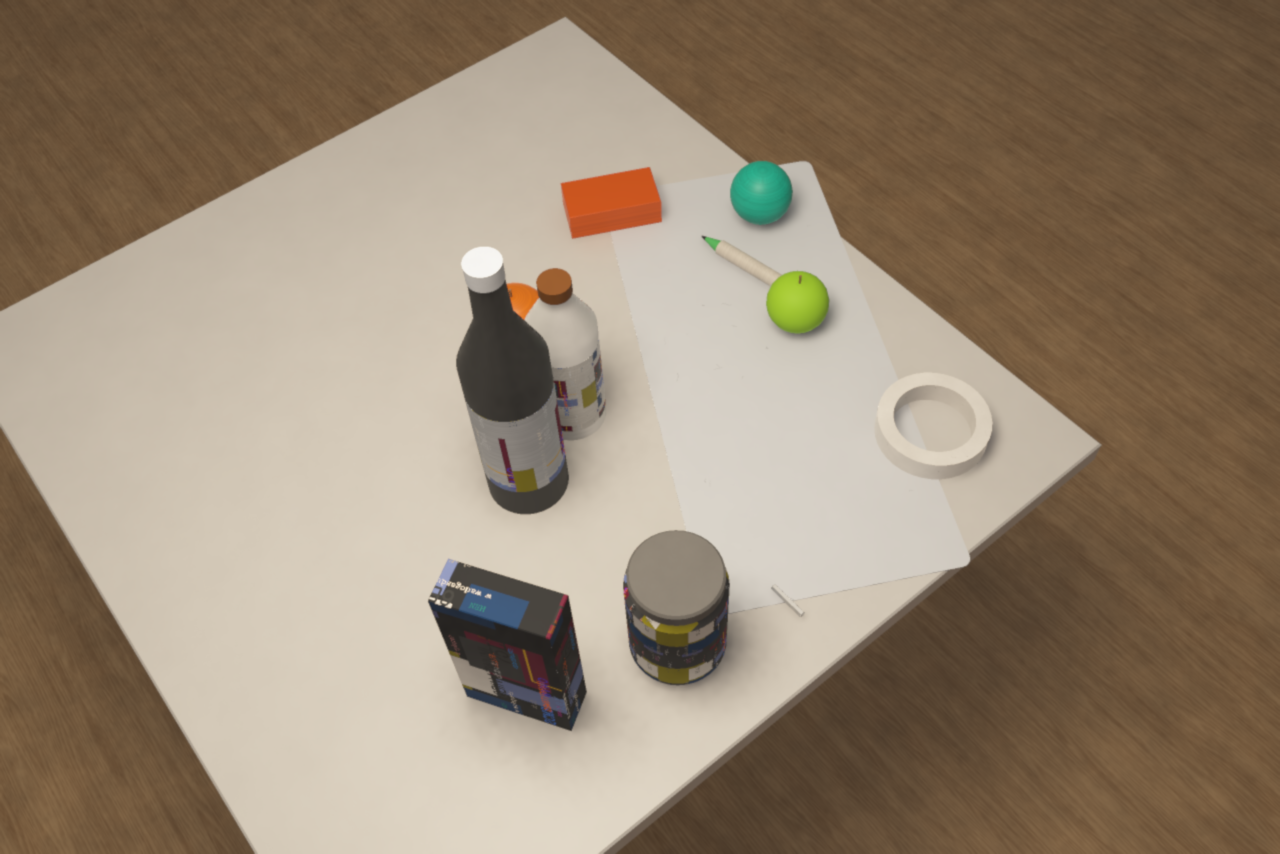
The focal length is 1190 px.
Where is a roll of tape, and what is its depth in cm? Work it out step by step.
Position in the image: (947, 395)
Endpoints: (878, 407), (986, 443)
Size in pixels = √((986 - 878)² + (443 - 407)²) = 114 px
Actual size ≈ 10.3 cm
Depth = focal length · actual size / size in pixels = 1190 · 10.3 / 114 = 107.5 cm
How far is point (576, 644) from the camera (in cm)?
91.4
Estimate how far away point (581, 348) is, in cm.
103.6
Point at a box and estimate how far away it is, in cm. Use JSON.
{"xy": [510, 643], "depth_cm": 86.3}
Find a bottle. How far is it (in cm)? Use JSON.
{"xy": [571, 353], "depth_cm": 103.4}
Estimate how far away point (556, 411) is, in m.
1.018
